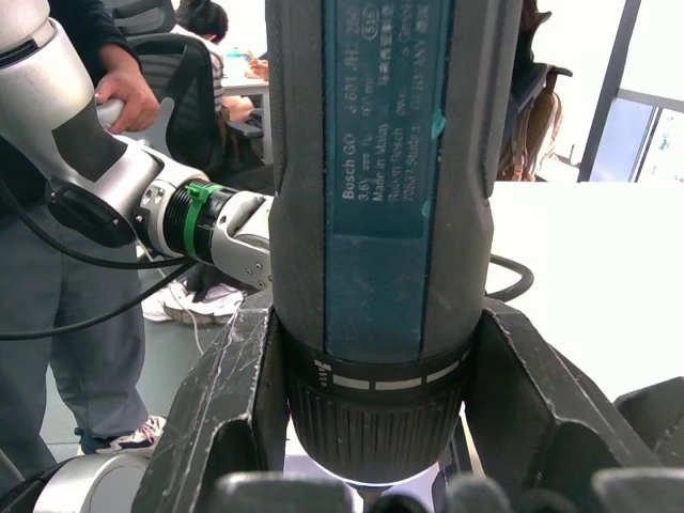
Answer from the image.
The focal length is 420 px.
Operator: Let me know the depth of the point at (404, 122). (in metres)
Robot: 0.056 metres
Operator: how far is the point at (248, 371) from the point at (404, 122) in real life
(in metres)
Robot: 0.042 metres
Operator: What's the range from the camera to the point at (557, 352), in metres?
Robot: 0.066 metres
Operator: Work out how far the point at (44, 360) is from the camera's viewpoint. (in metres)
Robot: 0.664 metres
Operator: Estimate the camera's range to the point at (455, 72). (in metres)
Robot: 0.055 metres
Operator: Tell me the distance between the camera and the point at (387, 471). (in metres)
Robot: 0.083 metres
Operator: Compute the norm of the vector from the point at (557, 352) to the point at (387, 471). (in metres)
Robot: 0.042 metres
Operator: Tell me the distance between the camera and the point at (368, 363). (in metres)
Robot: 0.067 metres
